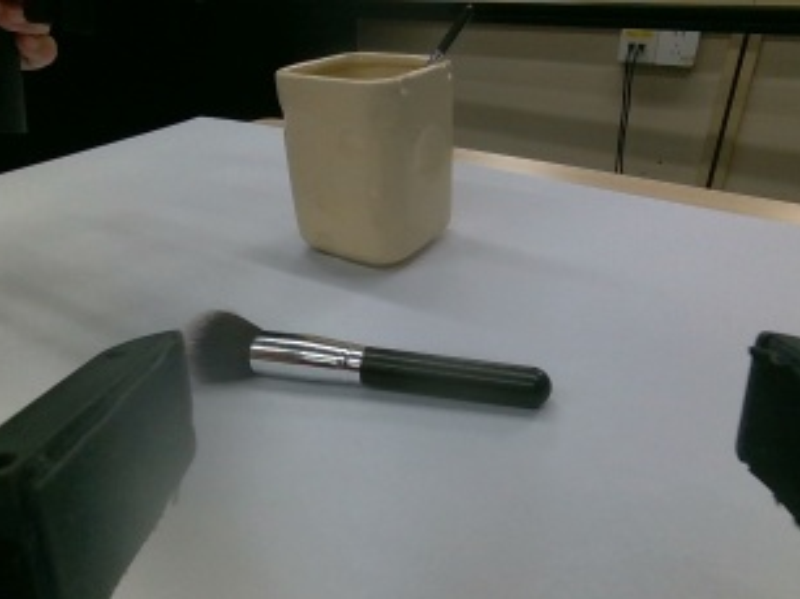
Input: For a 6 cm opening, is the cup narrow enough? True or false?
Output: false
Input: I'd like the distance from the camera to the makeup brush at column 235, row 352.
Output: 25.6 cm
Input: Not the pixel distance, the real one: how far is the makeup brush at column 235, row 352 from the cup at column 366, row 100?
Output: 14.2 cm
